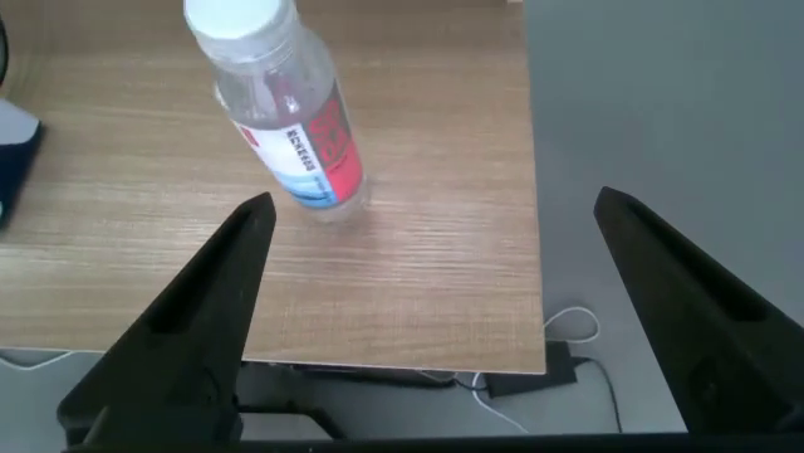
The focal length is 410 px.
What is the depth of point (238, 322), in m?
0.094
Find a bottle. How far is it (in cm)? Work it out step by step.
Position in the image: (278, 89)
Endpoints: (233, 121), (336, 81)
Span in the image = sqrt((336 - 233)**2 + (121 - 81)**2) = 110 px
Actual span ~ 5.1 cm
Depth = focal length * actual span / span in the image = 410 * 5.1 / 110 = 19.0 cm
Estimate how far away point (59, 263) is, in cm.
32.8
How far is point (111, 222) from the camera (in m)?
0.338
